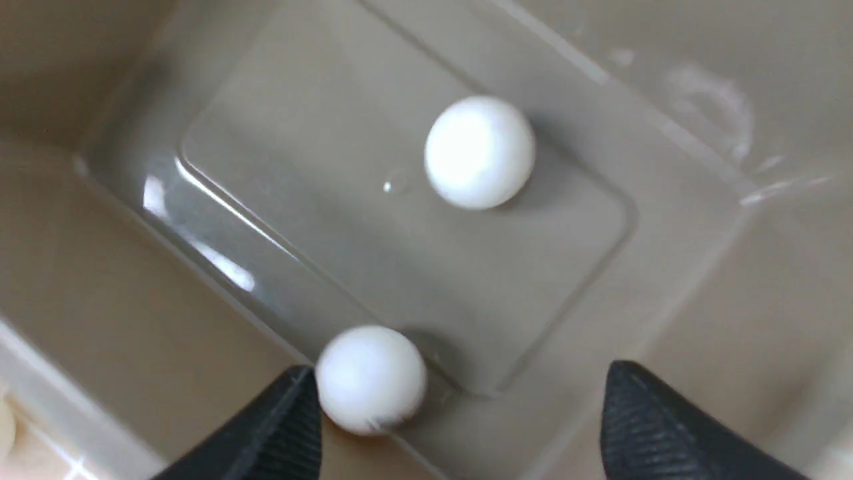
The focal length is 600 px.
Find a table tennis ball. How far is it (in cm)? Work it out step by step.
Pixel: (481, 142)
Edge pixels: (479, 96), (479, 209)
Span in the image = 209 − 96 = 113 px
Real span ≈ 4.0 cm
Depth = focal length × real span ÷ span in the image = 600 × 4.0 ÷ 113 = 21.2 cm
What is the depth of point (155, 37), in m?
0.26
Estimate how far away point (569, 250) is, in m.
0.24
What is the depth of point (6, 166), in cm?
22.6
